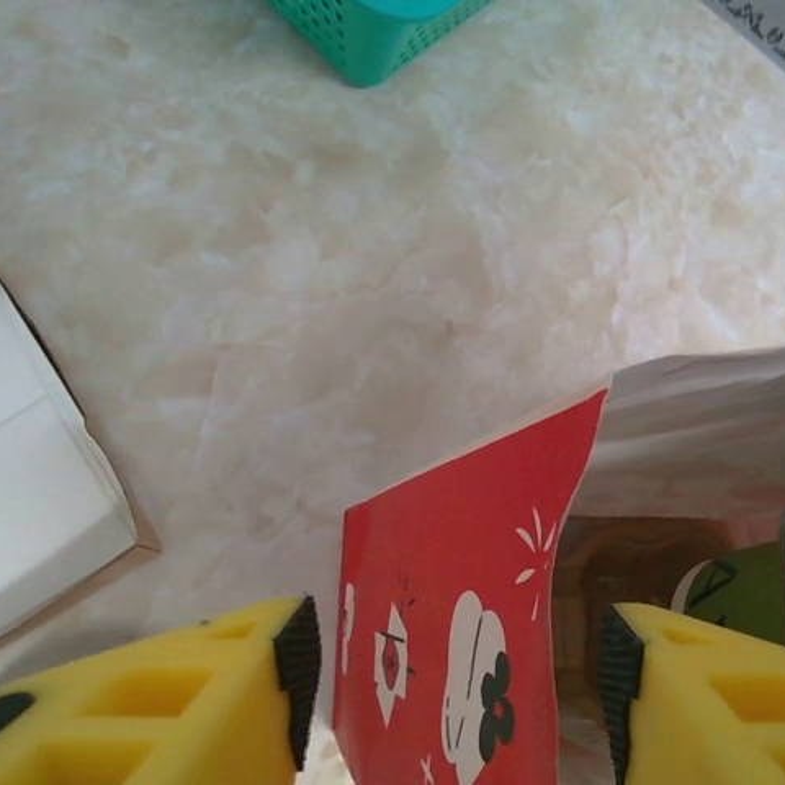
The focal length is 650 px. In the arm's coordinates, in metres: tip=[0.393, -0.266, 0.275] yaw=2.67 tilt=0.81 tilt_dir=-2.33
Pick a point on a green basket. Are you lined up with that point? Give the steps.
Green basket: pixel (365, 36)
Spot straight below the gripper: (314, 613)
Error right in the image ~ -0.003 m
Error up in the image ~ 0.303 m
Image right, in the arm's axes = (cos(yaw), sin(yaw)) = (cos(2.67), sin(2.67)) = (-0.891, 0.454)
Image up, in the arm's axes = (-sin(yaw), cos(yaw)) = (-0.454, -0.891)
Move = error right * image right + error up * image up = -0.003 * (-0.891, 0.454) + 0.303 * (-0.454, -0.891) = (-0.135, -0.271) m
Target = tip + move = (0.393, -0.266) + (-0.135, -0.271) = (0.258, -0.537) m
Length of the move = sqrt((-0.135)**2 + (-0.271)**2) = 0.303 m
Lined up (within 0.02 m)? 0.303 >= 0.02, so no
